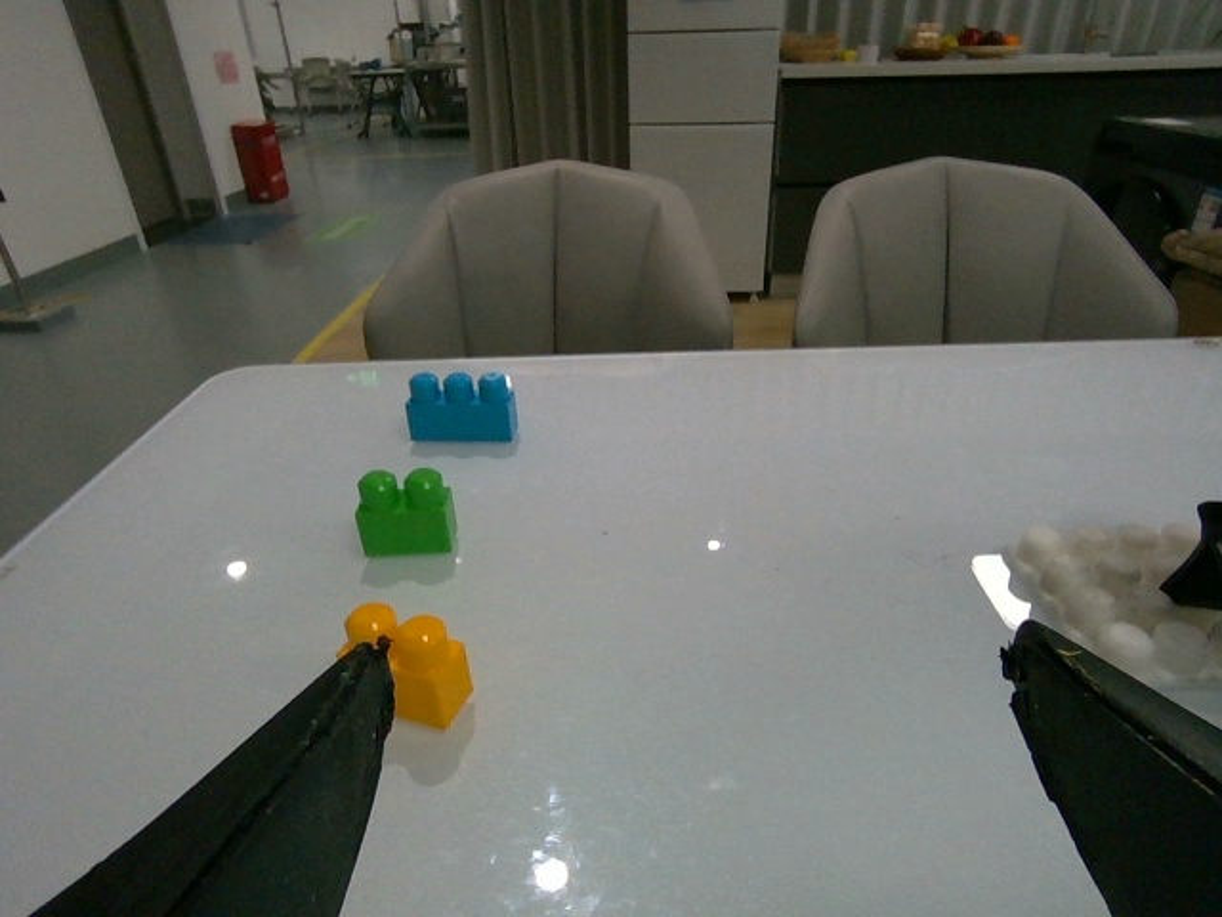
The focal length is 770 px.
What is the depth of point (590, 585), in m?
0.518
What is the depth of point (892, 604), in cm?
48.6
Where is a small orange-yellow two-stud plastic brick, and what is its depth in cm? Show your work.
Pixel: (430, 669)
Edge pixels: (360, 606), (459, 709)
Size in pixels = √((459 − 360)² + (709 − 606)²) = 143 px
Actual size ≈ 7.8 cm
Distance = focal length × actual size ÷ size in pixels = 770 × 7.8 ÷ 143 = 42.0 cm
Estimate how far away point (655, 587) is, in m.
0.514
